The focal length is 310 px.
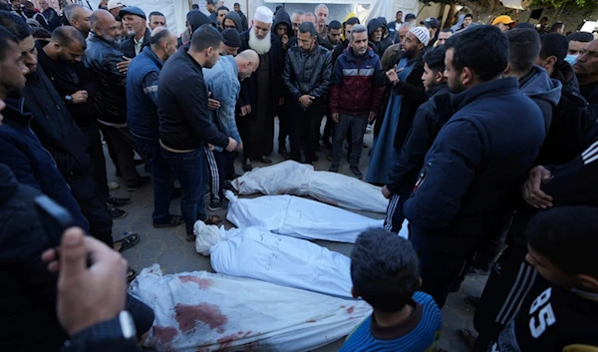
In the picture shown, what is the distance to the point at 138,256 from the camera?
2986 mm

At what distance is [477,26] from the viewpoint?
156 centimetres

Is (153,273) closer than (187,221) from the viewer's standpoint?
Yes

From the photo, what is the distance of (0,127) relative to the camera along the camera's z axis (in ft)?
4.63

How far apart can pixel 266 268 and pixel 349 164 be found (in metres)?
2.80

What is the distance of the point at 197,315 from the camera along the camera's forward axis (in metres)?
2.07

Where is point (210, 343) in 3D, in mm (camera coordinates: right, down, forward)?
(-561, 1066, 1967)

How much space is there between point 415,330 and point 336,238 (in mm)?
2110

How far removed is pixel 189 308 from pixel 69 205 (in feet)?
3.25

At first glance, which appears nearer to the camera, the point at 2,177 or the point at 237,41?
the point at 2,177

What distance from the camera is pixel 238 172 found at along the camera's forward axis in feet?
15.2

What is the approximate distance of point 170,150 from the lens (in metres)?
2.79

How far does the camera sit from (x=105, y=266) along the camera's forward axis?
2.09 ft

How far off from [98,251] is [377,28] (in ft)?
20.3

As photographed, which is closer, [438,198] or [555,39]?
[438,198]

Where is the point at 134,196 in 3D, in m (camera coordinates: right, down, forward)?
(-2.11, 0.27, 3.95)

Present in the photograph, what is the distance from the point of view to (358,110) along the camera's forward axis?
169 inches

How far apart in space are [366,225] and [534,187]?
176 cm

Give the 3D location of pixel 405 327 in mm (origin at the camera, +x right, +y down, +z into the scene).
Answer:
(373, 532, 1086)

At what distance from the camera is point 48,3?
7.93 metres

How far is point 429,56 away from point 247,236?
2.20 m

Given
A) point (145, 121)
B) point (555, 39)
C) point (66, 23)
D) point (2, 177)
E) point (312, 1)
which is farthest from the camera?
point (312, 1)

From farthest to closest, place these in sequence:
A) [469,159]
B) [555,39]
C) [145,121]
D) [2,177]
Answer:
[145,121], [555,39], [469,159], [2,177]
